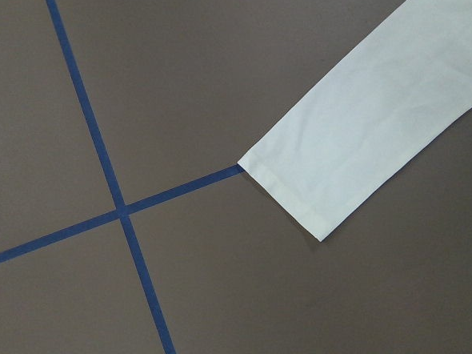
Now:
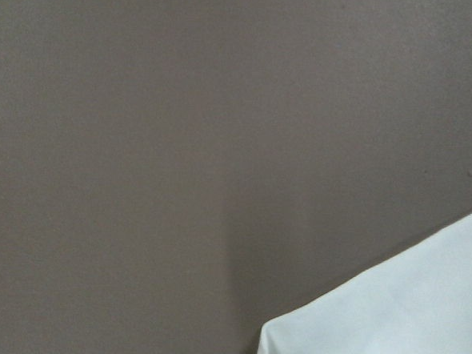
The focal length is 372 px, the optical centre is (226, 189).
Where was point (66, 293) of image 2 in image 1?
[184, 151]
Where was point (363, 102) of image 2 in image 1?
[271, 46]
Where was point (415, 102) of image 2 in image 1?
[292, 39]
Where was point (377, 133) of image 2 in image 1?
[281, 56]
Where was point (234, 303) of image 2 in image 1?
[247, 135]
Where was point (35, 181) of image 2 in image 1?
[159, 115]
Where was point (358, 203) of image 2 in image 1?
[282, 84]
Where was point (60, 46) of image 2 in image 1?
[150, 64]
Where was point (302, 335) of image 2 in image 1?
[277, 138]
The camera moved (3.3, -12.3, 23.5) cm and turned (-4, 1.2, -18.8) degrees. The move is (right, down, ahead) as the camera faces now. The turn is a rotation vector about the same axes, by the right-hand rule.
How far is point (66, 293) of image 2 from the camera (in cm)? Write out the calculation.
Same point in image 1: (184, 151)
Lens distortion: small
With the camera's turn undone = (184, 151) rotated by (4, -1.2, 18.8) degrees = (195, 112)
Parallax in y = 112 - 293 = -181 px
Pixels from centre = 112 - 189 = -77 px
Depth = (focal length · move down - pixels from centre · move ahead) / parallax = (372 · (-12.3) - (-77) · 23.5) / (-181) = (-4575.6 - (-1809.5)) / (-181) = -2766.1 / (-181) = 15.3 cm
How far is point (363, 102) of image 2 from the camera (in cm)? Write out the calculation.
Same point in image 1: (271, 46)
Lens distortion: small
With the camera's turn undone = (271, 46) rotated by (4, -1.2, 18.8) degrees = (313, 38)
Parallax in y = 38 - 102 = -64 px
Pixels from centre = 38 - 189 = -151 px
Depth = (focal length · move down - pixels from centre · move ahead) / parallax = (372 · (-12.3) - (-151) · 23.5) / (-64) = (-4575.6 - (-3548.5)) / (-64) = -1027.1 / (-64) = 16.0 cm
